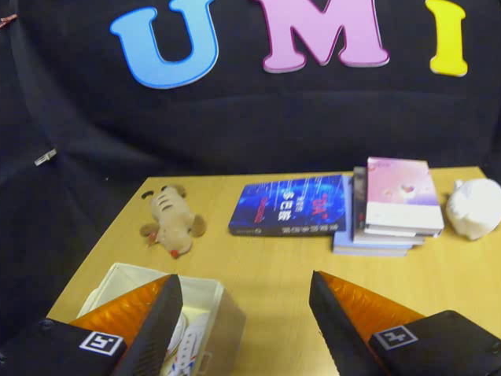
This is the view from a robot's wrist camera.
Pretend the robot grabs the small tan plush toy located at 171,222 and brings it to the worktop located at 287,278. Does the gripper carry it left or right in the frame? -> Right
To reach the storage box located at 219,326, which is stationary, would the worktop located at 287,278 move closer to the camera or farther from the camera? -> Closer
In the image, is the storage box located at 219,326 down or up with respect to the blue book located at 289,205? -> Down
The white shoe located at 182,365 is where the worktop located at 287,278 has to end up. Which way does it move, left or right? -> Left
